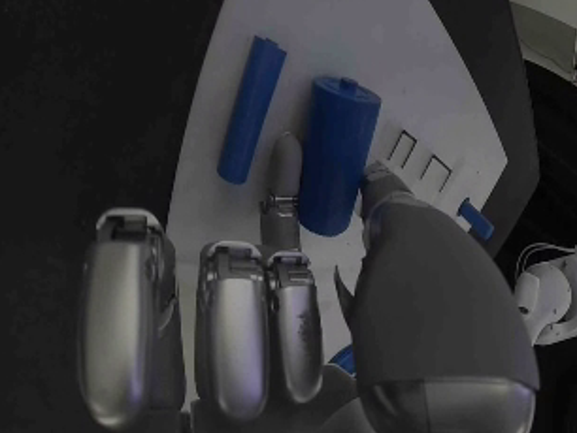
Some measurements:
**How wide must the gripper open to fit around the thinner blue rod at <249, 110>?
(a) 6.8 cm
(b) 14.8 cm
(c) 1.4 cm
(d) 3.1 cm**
(c) 1.4 cm

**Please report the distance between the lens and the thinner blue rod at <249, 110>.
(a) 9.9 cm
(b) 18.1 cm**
(a) 9.9 cm

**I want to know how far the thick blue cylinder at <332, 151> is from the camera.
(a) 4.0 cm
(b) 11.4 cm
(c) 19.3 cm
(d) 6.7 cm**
(b) 11.4 cm

